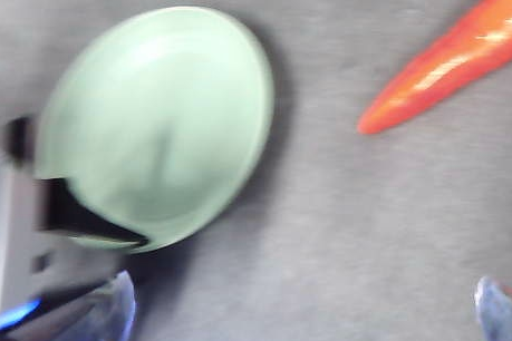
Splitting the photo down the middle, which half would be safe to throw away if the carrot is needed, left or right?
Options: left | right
left
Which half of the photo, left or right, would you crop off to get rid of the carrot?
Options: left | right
right
